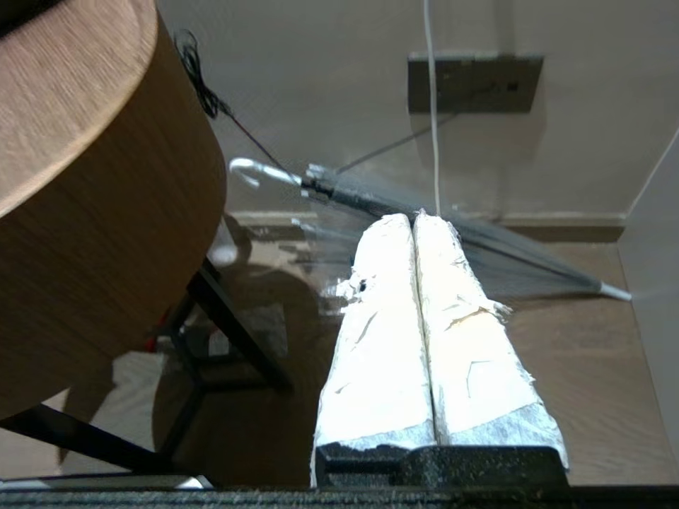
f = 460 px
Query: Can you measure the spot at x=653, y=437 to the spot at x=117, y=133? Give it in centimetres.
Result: Approximately 79.4 centimeters.
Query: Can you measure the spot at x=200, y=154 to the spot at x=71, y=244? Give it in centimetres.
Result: Approximately 14.1 centimeters.
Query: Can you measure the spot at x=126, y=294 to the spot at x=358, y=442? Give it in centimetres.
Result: Approximately 32.0 centimeters.
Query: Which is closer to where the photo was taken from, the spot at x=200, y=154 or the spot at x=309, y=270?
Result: The spot at x=200, y=154.
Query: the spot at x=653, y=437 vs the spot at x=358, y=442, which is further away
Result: The spot at x=653, y=437.
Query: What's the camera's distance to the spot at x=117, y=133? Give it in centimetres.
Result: Approximately 29.5 centimeters.
